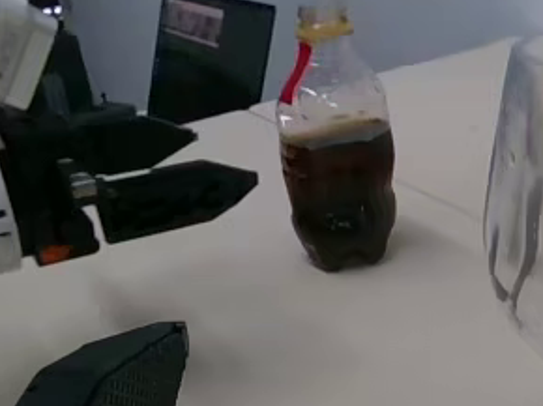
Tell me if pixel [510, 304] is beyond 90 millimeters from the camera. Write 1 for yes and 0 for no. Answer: 1
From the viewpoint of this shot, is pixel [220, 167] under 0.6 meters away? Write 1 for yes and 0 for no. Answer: 1
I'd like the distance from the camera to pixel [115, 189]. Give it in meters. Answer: around 0.340 meters
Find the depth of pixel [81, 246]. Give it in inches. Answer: around 13.8 inches
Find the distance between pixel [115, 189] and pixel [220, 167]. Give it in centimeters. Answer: around 5.2 centimeters
